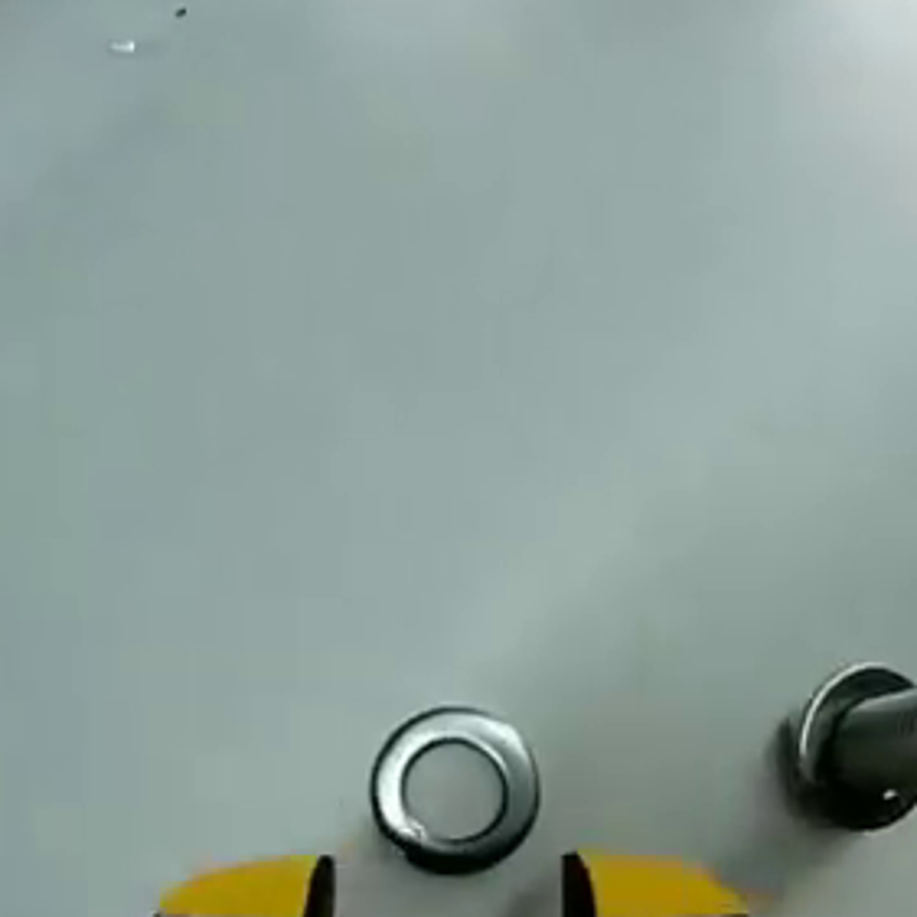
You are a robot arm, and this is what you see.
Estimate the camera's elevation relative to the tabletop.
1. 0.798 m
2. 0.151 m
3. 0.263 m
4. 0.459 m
2

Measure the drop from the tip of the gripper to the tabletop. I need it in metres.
0.019 m

